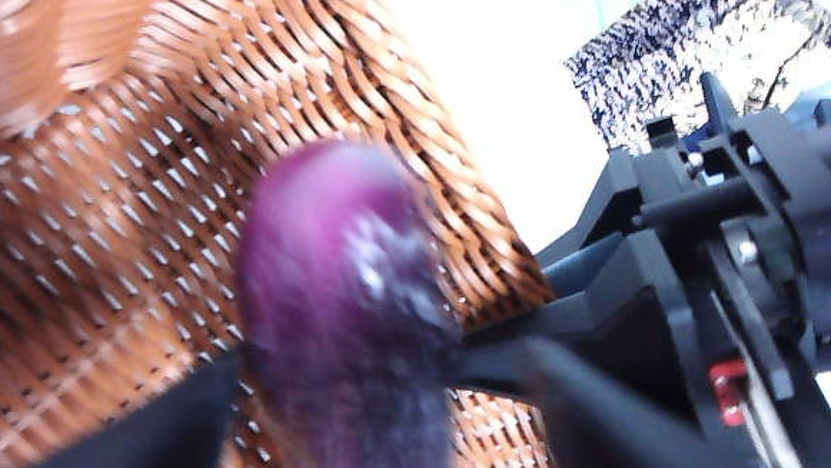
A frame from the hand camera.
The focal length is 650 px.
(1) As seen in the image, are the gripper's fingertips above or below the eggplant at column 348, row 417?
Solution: above
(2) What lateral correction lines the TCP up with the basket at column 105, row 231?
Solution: left by 9.3 cm
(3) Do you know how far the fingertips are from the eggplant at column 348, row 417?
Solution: 1.4 cm
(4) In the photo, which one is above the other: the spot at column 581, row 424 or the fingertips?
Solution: the fingertips
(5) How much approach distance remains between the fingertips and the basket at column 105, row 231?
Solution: 8.9 cm
